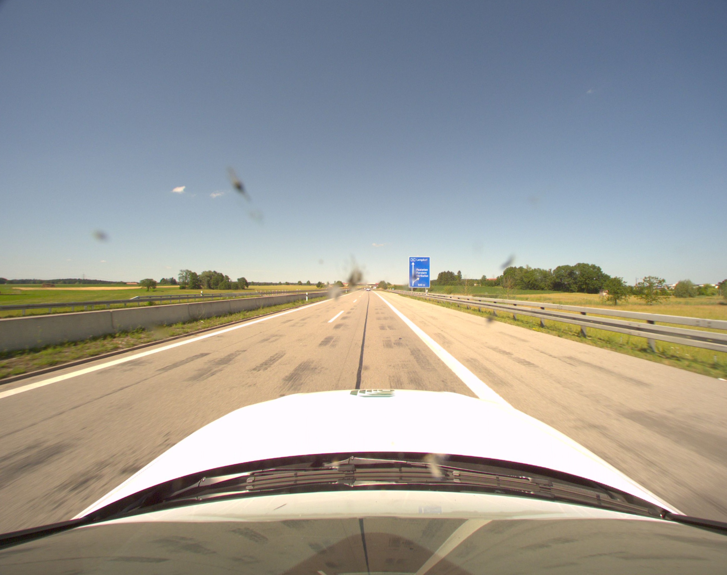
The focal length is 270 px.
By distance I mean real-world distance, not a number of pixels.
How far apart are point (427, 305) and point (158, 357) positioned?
2014 cm

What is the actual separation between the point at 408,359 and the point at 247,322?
9.90 m

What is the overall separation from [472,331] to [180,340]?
9696 millimetres

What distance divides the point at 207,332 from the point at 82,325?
3.43 metres

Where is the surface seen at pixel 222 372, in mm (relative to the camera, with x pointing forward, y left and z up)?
(5160, 2765, -1622)

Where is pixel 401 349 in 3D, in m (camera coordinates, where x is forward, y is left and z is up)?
(6.76, -0.81, -1.56)

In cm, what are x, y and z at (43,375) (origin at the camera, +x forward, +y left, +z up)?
(539, 645, -175)

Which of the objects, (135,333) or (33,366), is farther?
(135,333)

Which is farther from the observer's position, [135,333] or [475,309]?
[475,309]

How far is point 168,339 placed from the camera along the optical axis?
880 centimetres

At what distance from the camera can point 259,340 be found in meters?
8.53

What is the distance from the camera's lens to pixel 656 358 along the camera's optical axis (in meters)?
5.61

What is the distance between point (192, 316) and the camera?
1204 cm

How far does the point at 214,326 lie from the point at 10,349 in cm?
584

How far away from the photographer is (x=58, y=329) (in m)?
6.99

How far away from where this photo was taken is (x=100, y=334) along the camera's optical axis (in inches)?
313

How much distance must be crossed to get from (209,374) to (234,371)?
424 millimetres

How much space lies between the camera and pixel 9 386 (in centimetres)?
464

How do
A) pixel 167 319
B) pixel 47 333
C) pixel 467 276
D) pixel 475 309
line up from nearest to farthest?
pixel 47 333 < pixel 167 319 < pixel 475 309 < pixel 467 276

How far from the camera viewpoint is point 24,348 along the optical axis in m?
6.17

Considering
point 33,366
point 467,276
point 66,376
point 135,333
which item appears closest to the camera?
point 66,376

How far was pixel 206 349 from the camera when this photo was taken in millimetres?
7108
